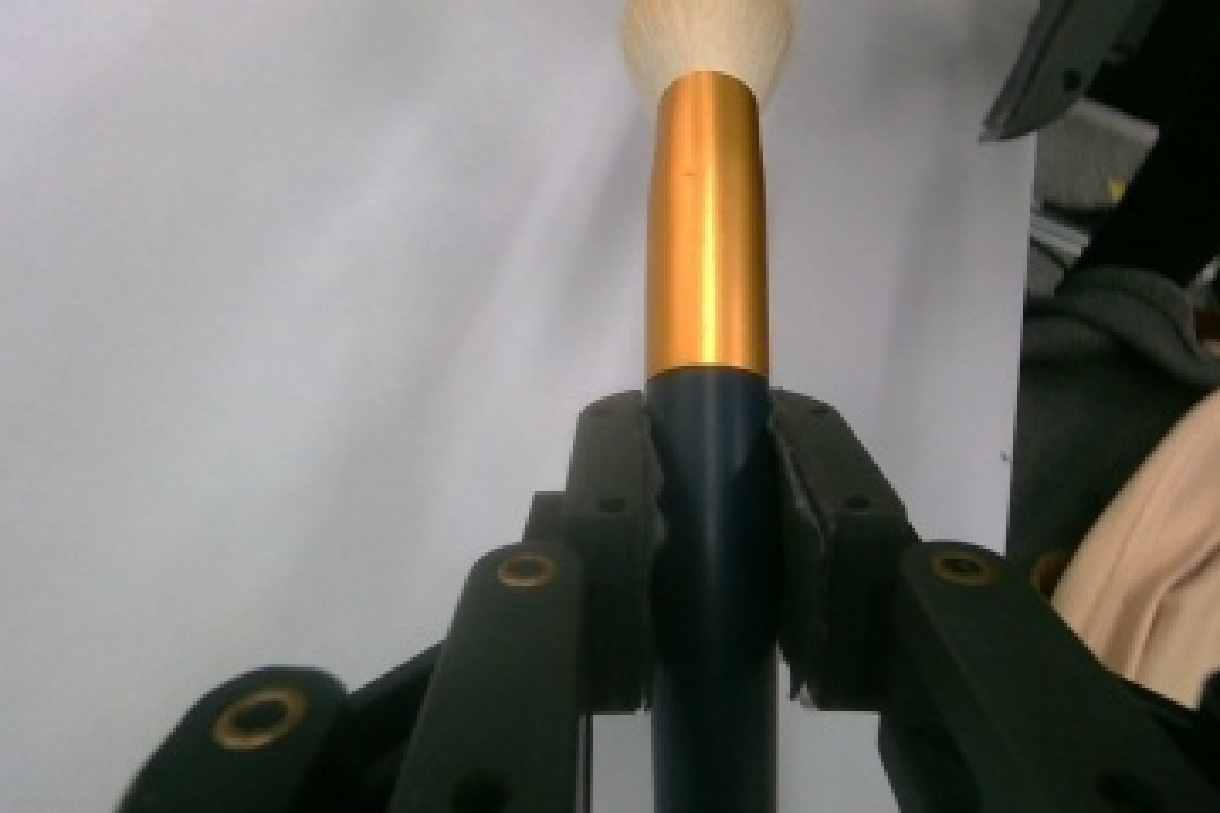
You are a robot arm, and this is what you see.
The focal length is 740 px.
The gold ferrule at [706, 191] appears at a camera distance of 4 inches.
